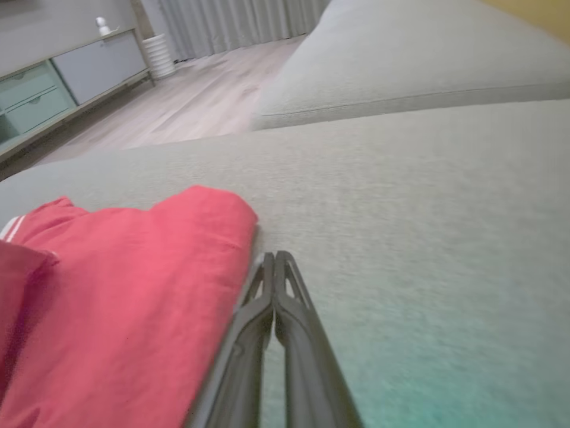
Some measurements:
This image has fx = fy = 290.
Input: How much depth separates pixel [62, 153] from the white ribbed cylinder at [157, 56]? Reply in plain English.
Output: In this image, the white ribbed cylinder at [157, 56] is behind pixel [62, 153] by roughly 1.13 meters.
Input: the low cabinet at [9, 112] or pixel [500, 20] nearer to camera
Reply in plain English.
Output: Of the low cabinet at [9, 112] and pixel [500, 20], the camera is closer to pixel [500, 20].
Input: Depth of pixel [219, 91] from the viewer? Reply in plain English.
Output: From the viewpoint of this photo, pixel [219, 91] is 2.12 meters away.
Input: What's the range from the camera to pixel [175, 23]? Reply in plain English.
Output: The image puts pixel [175, 23] at a depth of 3.40 meters.
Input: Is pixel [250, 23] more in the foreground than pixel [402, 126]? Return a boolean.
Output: False
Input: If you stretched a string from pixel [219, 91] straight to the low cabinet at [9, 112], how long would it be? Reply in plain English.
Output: From pixel [219, 91] to the low cabinet at [9, 112] it is 1.28 meters.
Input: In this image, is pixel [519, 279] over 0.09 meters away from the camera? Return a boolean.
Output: True
